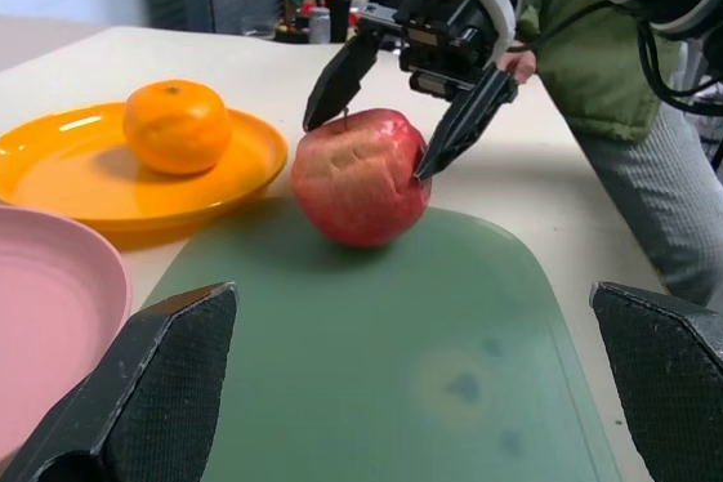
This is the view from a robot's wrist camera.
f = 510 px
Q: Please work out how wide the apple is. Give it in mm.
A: 68
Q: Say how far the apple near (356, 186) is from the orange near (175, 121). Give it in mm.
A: 151
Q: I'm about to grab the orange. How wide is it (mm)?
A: 71
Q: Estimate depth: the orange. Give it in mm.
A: 333
